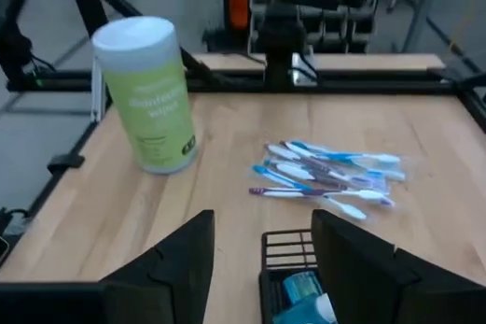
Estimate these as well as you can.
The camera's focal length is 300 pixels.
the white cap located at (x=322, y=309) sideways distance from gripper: 0.083m right
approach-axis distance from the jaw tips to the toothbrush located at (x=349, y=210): 0.287m
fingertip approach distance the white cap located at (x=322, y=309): 0.152m
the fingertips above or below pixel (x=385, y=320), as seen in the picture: above
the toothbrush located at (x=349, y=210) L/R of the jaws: right
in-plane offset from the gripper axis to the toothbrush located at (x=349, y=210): 0.154m right and 0.149m down
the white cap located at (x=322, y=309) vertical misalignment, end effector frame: 0.195m down
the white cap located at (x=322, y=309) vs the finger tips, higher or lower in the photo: lower
